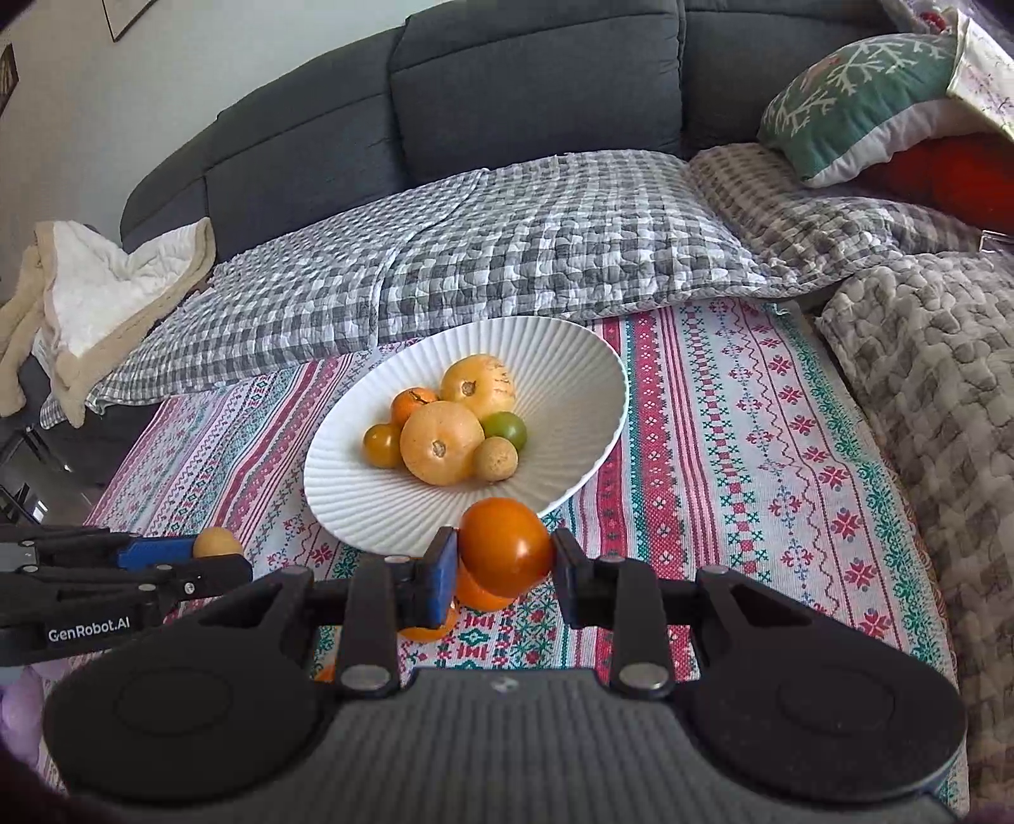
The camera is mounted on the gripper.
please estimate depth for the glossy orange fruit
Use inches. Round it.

5

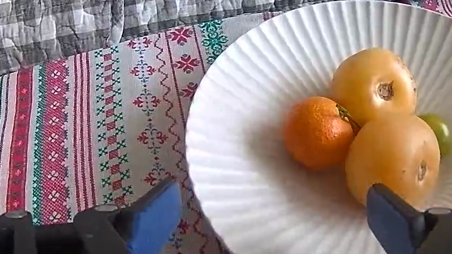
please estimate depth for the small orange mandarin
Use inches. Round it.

8

